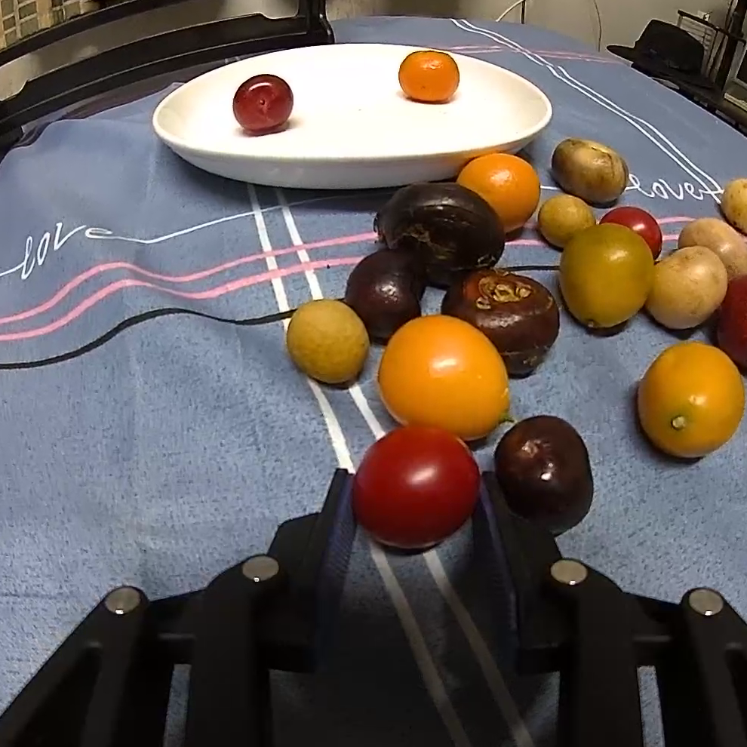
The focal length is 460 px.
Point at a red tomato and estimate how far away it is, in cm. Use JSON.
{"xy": [417, 486], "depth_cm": 10.1}
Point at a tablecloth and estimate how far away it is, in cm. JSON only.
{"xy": [34, 451], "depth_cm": 11.6}
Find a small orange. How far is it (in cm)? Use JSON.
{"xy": [428, 77], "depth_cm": 28.6}
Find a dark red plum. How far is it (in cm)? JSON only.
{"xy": [261, 102], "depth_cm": 23.8}
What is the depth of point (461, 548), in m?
0.116
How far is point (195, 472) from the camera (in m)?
0.123
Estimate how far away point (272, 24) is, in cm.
34.0
